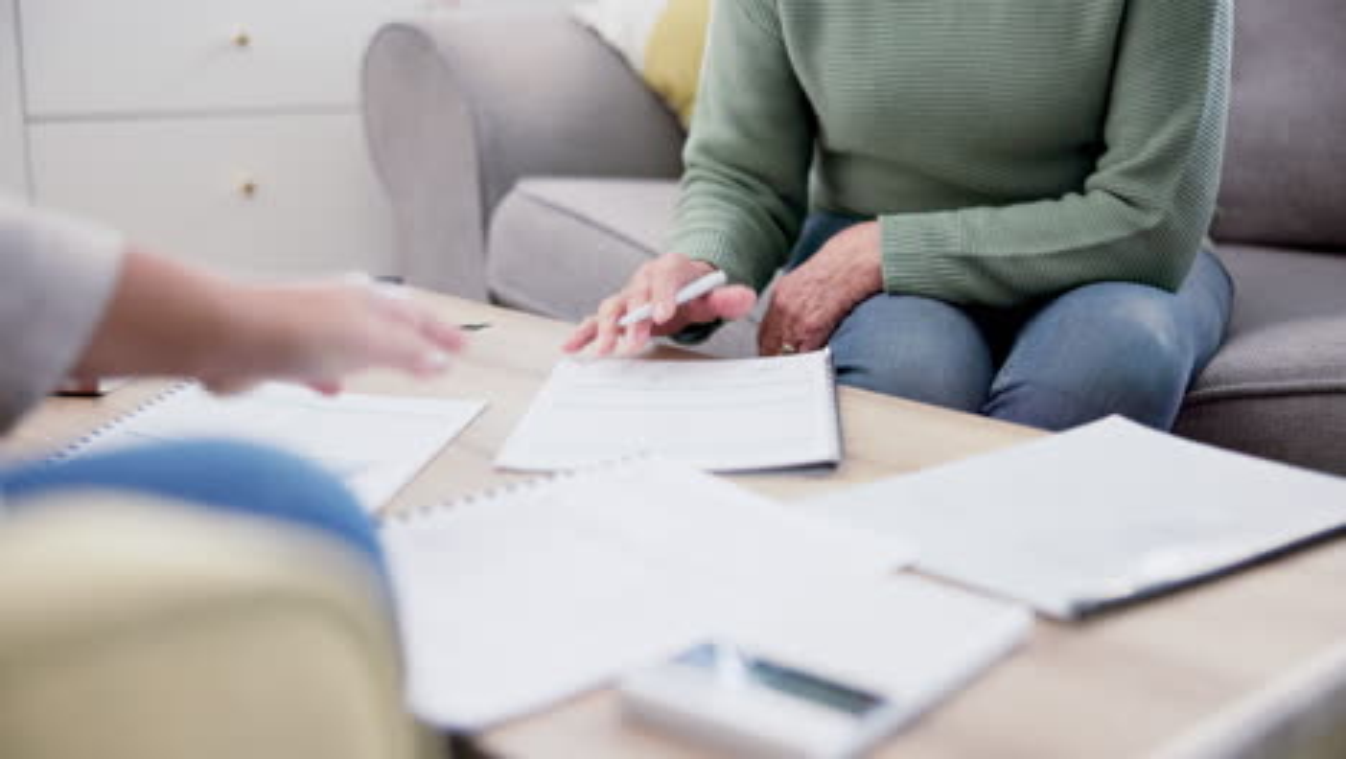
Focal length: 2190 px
Tip to tip, the spiral notebook at pixel <660, 593> measures about 0.35 metres.
